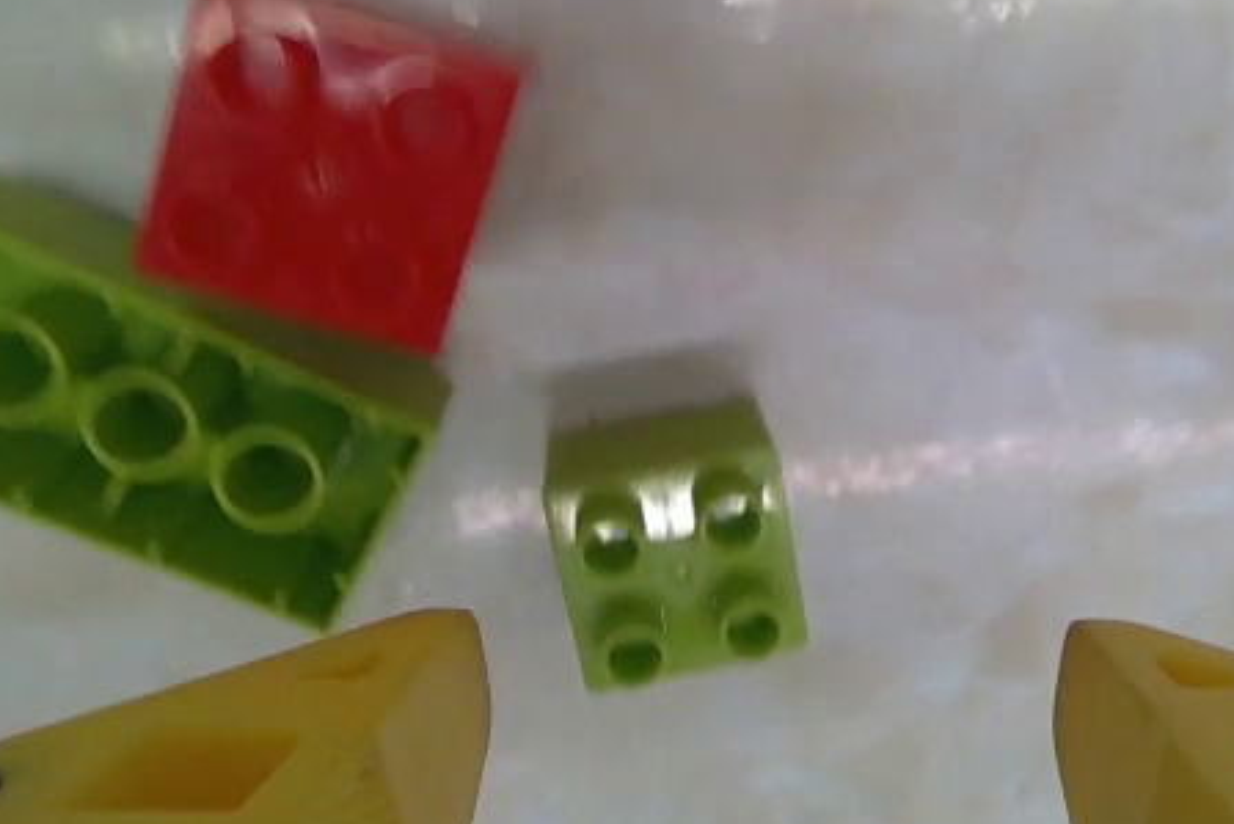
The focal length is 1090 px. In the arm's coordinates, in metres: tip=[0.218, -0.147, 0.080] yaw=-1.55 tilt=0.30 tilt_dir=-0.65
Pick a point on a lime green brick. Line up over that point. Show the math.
Lime green brick: at (667, 511)
Where the gripper would land: (699, 446)
Offset right in the picture ≈ -0.004 m
Offset up in the picture ≈ -0.008 m
Picture right, in the arm's axes = (cos(yaw), sin(yaw)) = (cos(-1.55), sin(-1.55)) = (0.021, -1.000)
Picture up, in the arm's axes = (-sin(yaw), cos(yaw)) = (1.000, 0.021)
Move = offset right · picture right + offset up · picture up = -0.004 · (0.021, -1.000) + (-0.008) · (1.000, 0.021) = (-0.008, 0.004) m
New position = tip + move = (0.218, -0.147) + (-0.008, 0.004) = (0.210, -0.143) m
Length of the move = √((-0.008)² + 0.004²) = 0.009 m
Lined up before moving (within 0.02 m)? 0.009 < 0.02, so yes
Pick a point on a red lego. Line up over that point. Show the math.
Red lego: at (331, 141)
Where the gripper would land: (699, 446)
Offset right in the picture ≈ -0.039 m
Offset up in the picture ≈ 0.043 m
Picture right, in the arm's axes = (cos(yaw), sin(yaw)) = (cos(-1.55), sin(-1.55)) = (0.021, -1.000)
Picture up, in the arm's axes = (-sin(yaw), cos(yaw)) = (1.000, 0.021)
Move = offset right · picture right + offset up · picture up = -0.039 · (0.021, -1.000) + 0.043 · (1.000, 0.021) = (0.042, 0.040) m
New position = tip + move = (0.218, -0.147) + (0.042, 0.040) = (0.260, -0.107) m
Length of the move = √(0.042² + 0.040²) = 0.058 m
Lined up before moving (within 0.02 m)? 0.058 ≥ 0.02, so no
